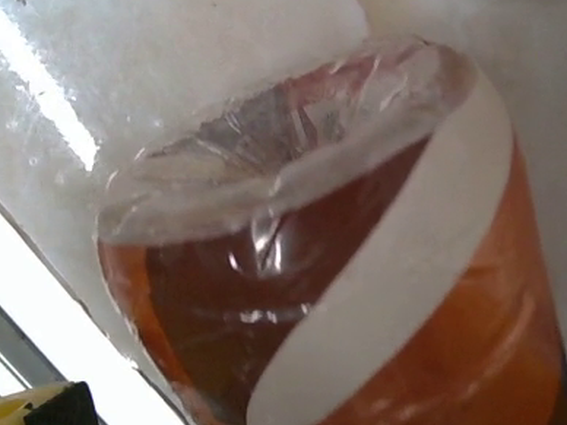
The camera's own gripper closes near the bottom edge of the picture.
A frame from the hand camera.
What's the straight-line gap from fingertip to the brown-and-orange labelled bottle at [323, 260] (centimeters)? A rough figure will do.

roughly 5 centimeters

